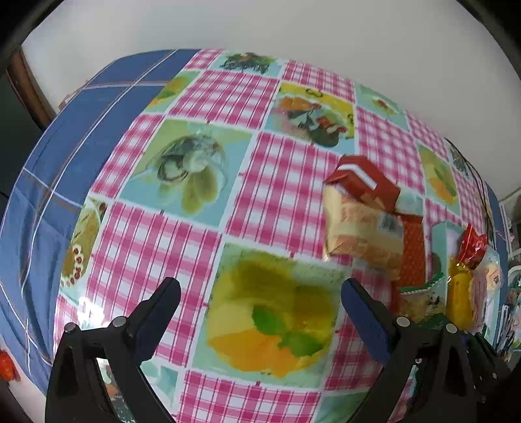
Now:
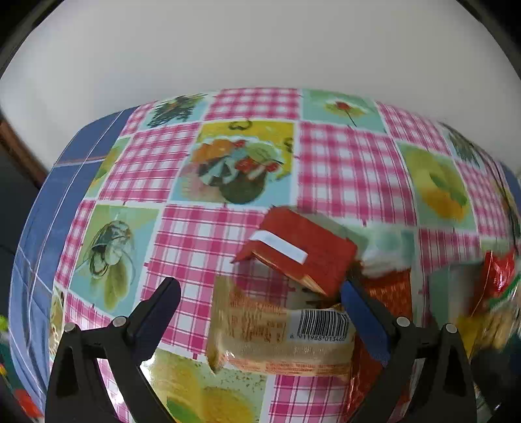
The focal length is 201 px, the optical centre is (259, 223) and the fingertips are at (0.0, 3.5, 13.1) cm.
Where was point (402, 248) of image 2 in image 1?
[416, 205]
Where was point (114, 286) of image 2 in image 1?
[198, 191]
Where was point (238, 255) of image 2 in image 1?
[327, 179]
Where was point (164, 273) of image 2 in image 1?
[261, 184]
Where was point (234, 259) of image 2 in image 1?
[323, 181]
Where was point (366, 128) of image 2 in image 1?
[397, 125]
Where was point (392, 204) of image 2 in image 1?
[411, 177]
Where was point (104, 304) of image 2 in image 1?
[181, 209]
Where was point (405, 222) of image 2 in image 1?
[418, 190]
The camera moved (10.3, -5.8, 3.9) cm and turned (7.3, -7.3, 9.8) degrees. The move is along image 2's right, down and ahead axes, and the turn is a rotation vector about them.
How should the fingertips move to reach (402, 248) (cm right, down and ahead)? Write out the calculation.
Match in image 1: (416, 205)
Lens distortion: too large to triangulate
Depth ≈ 14.4 cm
Right of the camera ≈ 12.7 cm
Down from the camera ≈ 2.2 cm
From the fingertips = (right, down, depth) - fingertips = (12.7, 2.2, 14.4) - (0.0, 3.5, 13.1) = (12.7, -1.3, 1.3) cm
Between the fingers? no
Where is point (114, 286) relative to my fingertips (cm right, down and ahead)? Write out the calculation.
Match in image 1: (198, 191)
Lens distortion: too large to triangulate
Depth ≈ 14.9 cm
Right of the camera ≈ -14.0 cm
Down from the camera ≈ 6.0 cm
From the fingertips = (right, down, depth) - fingertips = (-14.0, 6.0, 14.9) - (0.0, 3.5, 13.1) = (-14.0, 2.5, 1.8) cm
Between the fingers? no
